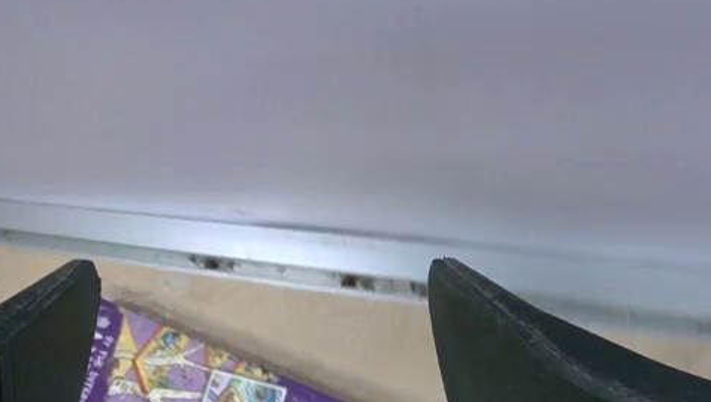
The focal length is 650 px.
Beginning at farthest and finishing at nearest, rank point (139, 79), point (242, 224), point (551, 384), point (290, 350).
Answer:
point (242, 224), point (290, 350), point (139, 79), point (551, 384)

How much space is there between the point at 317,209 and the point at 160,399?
121 millimetres

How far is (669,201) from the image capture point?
26.5 centimetres

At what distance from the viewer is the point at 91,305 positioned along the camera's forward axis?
5.40 inches

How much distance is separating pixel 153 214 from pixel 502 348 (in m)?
0.311

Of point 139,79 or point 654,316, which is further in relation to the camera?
point 654,316

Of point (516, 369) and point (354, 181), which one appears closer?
point (516, 369)

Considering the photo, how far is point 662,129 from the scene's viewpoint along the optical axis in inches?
8.84

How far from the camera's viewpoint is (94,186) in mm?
365

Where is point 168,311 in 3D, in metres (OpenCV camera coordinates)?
(-0.102, 0.060, 0.342)

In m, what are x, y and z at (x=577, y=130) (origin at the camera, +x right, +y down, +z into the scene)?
(0.074, -0.024, 0.233)

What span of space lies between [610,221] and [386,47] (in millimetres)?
136

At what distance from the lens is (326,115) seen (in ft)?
0.829

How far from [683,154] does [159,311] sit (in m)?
0.255

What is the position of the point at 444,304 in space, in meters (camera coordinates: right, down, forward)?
(0.018, 0.022, 0.141)

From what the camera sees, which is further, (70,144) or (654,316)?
(70,144)

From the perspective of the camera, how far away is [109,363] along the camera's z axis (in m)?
0.312

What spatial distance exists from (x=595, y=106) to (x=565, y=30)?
3.9cm

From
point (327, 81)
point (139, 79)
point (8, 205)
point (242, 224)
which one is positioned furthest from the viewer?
point (8, 205)

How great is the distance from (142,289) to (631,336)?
24.3cm

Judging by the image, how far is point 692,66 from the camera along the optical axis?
19.5 cm

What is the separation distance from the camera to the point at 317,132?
0.870 feet

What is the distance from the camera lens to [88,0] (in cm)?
21.2
